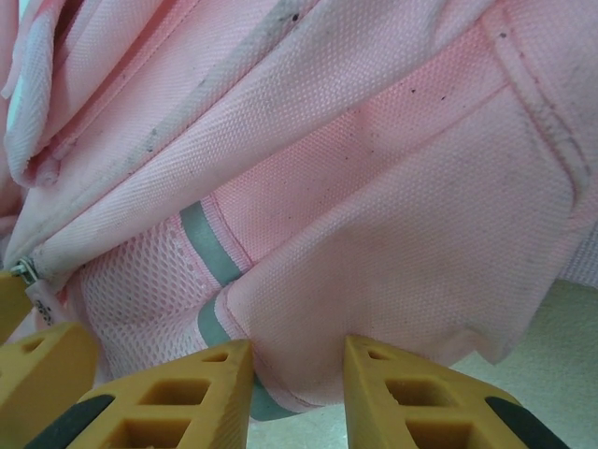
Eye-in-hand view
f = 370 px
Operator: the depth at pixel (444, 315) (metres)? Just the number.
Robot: 0.080
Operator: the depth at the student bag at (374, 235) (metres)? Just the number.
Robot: 0.078
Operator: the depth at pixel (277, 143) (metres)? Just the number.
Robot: 0.076
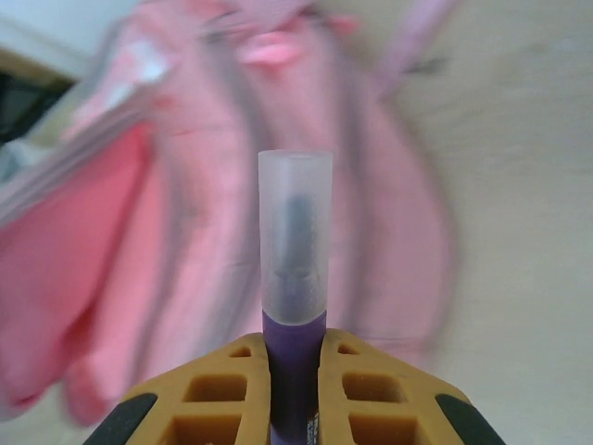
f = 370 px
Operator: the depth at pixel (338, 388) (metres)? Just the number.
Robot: 0.065
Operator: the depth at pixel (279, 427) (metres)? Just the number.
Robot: 0.085
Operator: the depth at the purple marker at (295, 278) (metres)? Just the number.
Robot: 0.077
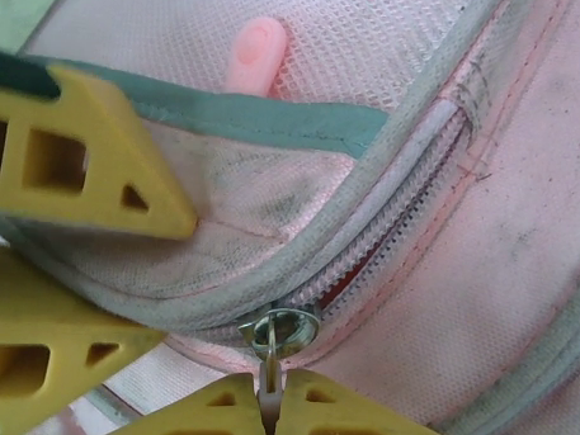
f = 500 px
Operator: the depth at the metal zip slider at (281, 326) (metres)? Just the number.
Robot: 0.083
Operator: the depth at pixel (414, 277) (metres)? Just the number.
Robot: 0.097
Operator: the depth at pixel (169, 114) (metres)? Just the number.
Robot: 0.113
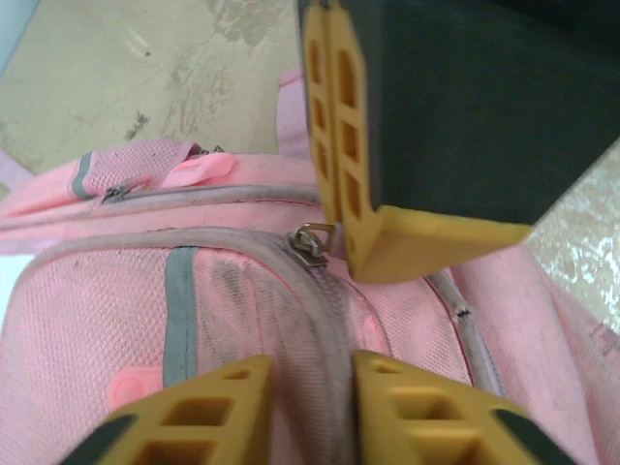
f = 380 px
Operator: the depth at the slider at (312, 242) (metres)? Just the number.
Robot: 0.096
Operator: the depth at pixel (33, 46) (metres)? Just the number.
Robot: 0.504
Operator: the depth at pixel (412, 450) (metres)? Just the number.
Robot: 0.055
